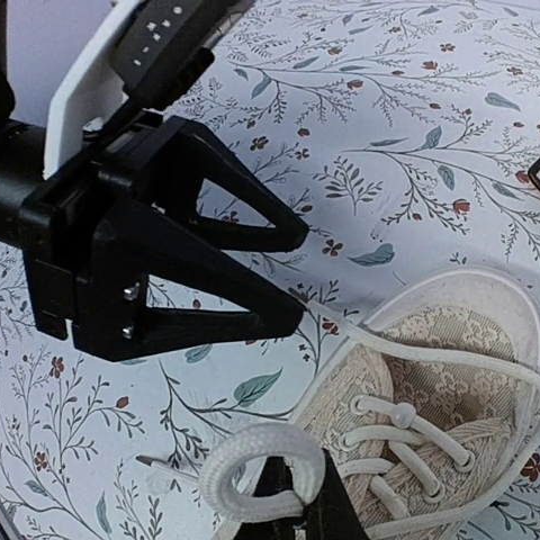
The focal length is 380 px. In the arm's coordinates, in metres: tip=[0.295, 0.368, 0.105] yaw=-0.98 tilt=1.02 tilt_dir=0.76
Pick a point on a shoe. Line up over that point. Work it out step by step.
Shoe: pixel (426, 388)
Where the gripper would land: (300, 464)
Offset right in the picture ~ 0.038 m
Offset up in the picture ~ 0.030 m
Picture right, in the arm's axes = (cos(yaw), sin(yaw)) = (cos(-0.98), sin(-0.98)) = (0.557, -0.830)
Picture up, in the arm's axes = (-sin(yaw), cos(yaw)) = (0.830, 0.557)
Move = offset right * picture right + offset up * picture up = 0.038 * (0.557, -0.830) + 0.030 * (0.830, 0.557) = (0.046, -0.015) m
Target = tip + move = (0.295, 0.368) + (0.046, -0.015) = (0.341, 0.353) m
Distance to move = sqrt(0.046**2 + (-0.015)**2) = 0.048 m
Lined up before moving (within 0.02 m)? 0.048 >= 0.02, so no
